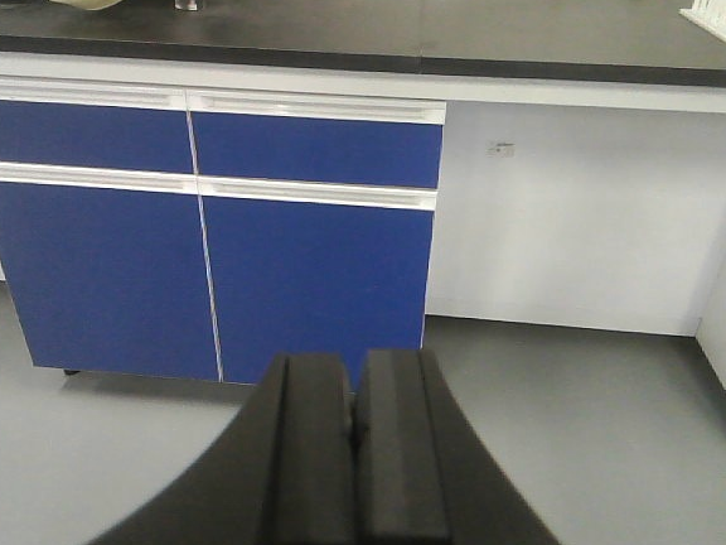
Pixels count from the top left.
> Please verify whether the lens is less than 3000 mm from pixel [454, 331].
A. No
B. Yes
B
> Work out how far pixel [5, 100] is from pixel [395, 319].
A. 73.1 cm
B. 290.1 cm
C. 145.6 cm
A
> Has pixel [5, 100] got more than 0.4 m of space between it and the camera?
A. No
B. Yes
B
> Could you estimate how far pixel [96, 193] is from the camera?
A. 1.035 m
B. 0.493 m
A
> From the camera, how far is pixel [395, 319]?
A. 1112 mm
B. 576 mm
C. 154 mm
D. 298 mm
A
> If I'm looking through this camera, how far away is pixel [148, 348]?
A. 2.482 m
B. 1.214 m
B
